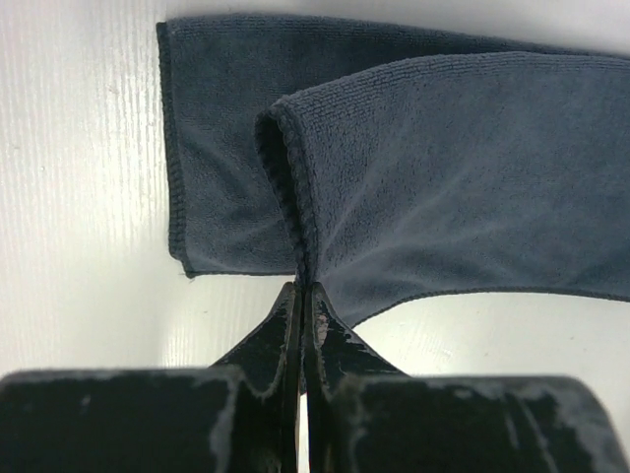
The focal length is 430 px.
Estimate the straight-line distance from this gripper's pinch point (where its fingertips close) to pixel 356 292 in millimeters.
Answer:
93

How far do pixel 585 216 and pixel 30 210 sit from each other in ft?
1.082

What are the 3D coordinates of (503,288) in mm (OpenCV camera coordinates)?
(128, 35, 291)

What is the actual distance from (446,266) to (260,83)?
156 mm

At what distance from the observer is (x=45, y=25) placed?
189 millimetres

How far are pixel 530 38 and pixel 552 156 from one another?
6.6cm

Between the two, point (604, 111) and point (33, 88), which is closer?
point (33, 88)

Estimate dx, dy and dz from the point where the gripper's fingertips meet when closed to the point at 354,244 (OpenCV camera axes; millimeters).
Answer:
(21, -15, 41)

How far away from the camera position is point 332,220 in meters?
0.161

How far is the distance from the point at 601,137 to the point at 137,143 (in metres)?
0.260

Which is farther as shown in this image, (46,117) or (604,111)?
(604,111)

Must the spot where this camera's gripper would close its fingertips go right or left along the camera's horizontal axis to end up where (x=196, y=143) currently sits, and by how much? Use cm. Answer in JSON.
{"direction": "left", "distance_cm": 5.8}

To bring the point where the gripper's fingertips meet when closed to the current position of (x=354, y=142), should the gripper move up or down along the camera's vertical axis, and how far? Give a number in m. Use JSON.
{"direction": "up", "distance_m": 0.054}

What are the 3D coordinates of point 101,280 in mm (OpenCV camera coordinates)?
(-128, 26, 253)

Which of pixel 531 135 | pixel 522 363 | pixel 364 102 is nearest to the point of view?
pixel 364 102

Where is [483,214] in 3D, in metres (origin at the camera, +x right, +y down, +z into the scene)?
(0.100, -0.013, 0.252)

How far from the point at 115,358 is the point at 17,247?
0.311ft

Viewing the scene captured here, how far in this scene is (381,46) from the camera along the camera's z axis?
0.694ft

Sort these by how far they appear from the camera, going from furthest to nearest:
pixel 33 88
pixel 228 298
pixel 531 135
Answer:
pixel 228 298
pixel 531 135
pixel 33 88

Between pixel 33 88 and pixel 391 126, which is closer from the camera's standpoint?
pixel 391 126

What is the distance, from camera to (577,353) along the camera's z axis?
340 millimetres

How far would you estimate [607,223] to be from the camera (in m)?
0.275

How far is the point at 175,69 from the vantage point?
0.205 meters

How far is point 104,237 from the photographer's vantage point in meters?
0.241

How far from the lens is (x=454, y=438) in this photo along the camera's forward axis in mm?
30

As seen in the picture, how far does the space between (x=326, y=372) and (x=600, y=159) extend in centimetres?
25.6

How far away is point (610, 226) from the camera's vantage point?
276 mm
